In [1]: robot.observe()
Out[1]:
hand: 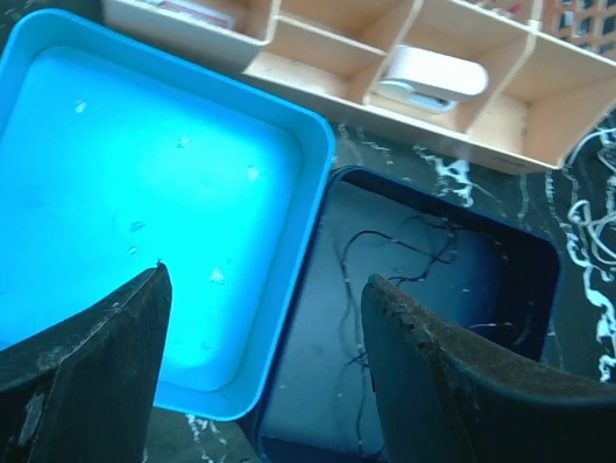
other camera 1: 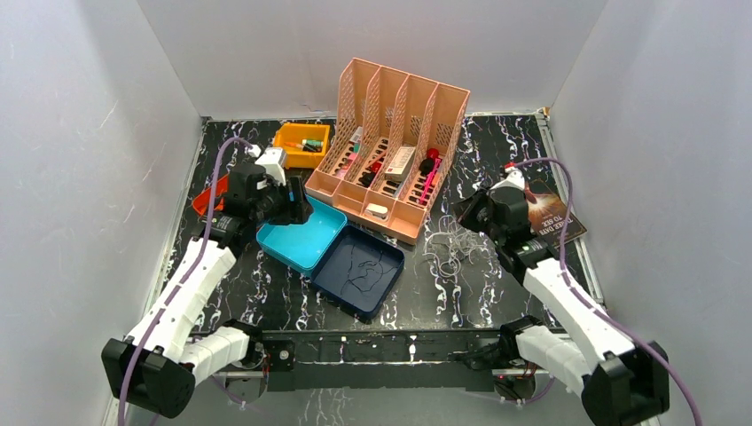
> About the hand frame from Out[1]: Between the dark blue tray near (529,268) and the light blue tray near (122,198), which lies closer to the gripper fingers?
That would be the light blue tray.
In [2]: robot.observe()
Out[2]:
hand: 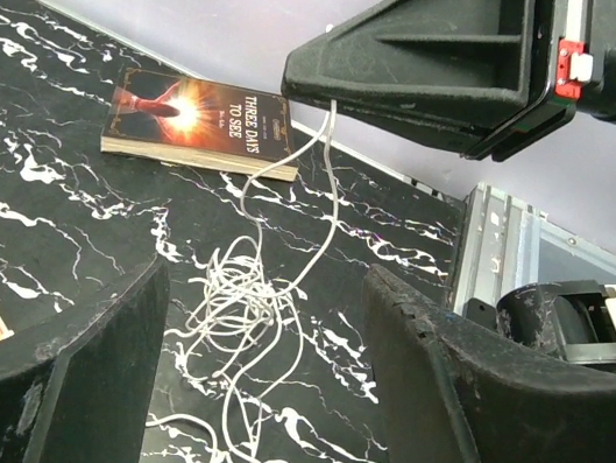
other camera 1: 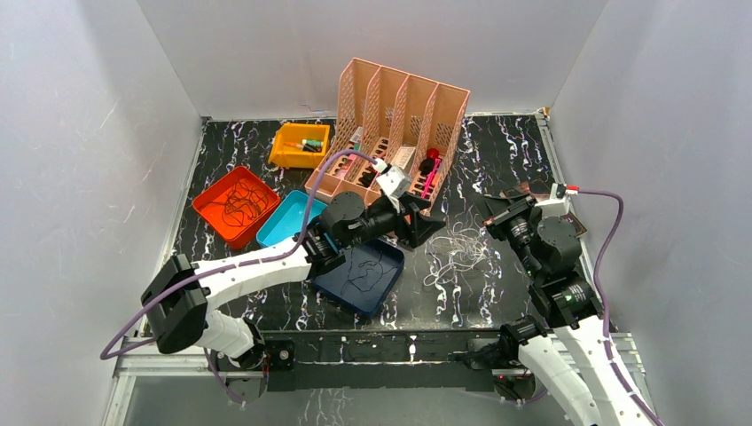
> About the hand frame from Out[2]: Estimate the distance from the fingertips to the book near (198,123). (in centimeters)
Looks like 44.4 centimetres.
